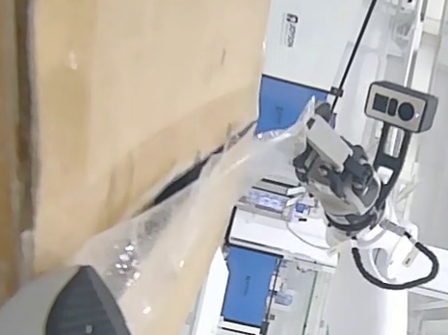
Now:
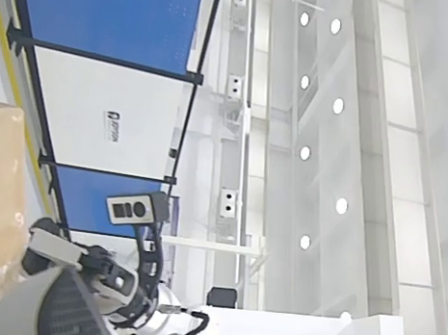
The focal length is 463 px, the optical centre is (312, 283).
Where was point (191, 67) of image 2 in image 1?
out of view
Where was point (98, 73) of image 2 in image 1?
out of view
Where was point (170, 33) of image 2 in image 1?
out of view
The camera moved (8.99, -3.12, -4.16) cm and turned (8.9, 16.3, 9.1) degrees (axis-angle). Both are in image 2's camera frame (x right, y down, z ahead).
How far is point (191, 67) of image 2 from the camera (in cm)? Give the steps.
Same point in image 1: out of view, so can't triangulate
Estimated depth: about 307.7 cm
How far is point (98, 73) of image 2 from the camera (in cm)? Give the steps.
Same point in image 1: out of view, so can't triangulate
Estimated depth: about 305.0 cm
